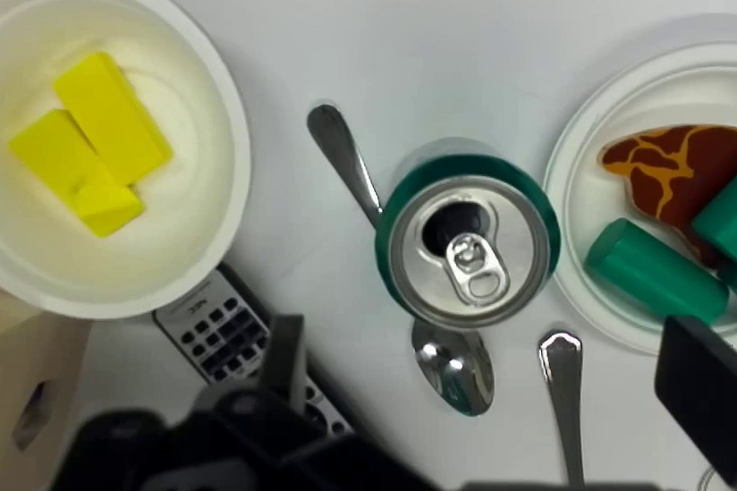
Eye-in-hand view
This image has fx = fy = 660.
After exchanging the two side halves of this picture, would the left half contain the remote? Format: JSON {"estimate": "no"}
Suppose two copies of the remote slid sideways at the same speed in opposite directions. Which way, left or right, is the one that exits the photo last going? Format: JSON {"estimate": "right"}
